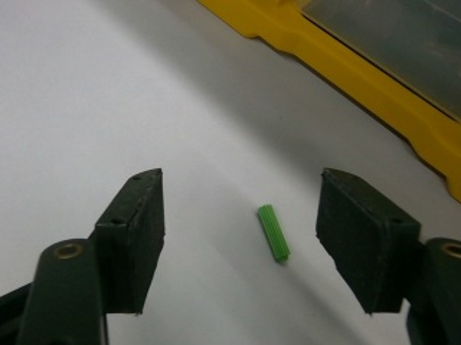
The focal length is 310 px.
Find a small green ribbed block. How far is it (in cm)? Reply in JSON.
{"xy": [275, 240], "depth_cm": 13.4}
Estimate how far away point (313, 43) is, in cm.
16.3
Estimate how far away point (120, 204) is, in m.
0.076
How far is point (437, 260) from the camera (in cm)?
6.2
